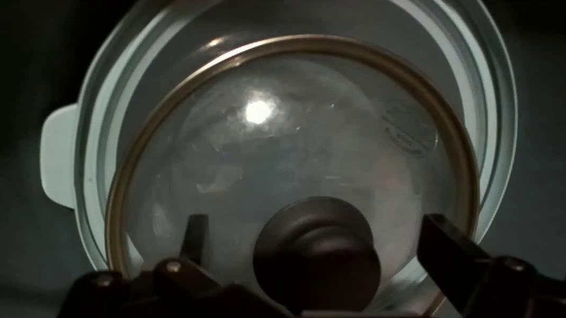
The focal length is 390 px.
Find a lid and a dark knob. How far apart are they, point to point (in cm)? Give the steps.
Lid: pixel (273, 131), depth ~ 17.9 cm
Dark knob: pixel (315, 258), depth ~ 16.2 cm
Difference across the image ~ 5.8 cm
Depth difference = 17.9 - 16.2 = 1.7 cm
Straight-line distance = sqrt(difference across the image**2 + depth difference**2) = sqrt(5.8**2 + 1.7**2) = 6.0 cm
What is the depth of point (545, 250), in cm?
22.6
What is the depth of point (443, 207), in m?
0.202
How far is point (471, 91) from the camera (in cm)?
19.3
